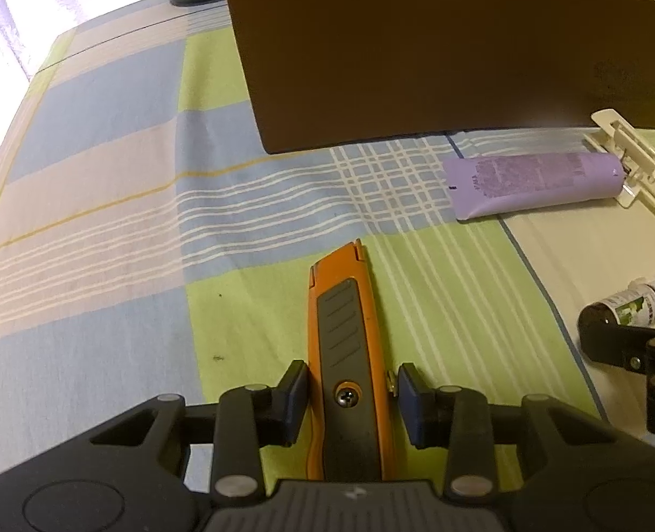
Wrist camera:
Is pixel <97, 69> more than 0.2m from where the picture was taken? Answer in JSON. -> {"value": true}
Is pixel <27, 117> more than 0.2m from where the picture was taken? Answer in JSON. -> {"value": true}
Is pixel <25, 128> more than 0.1m from where the picture was taken? Answer in JSON. -> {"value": true}
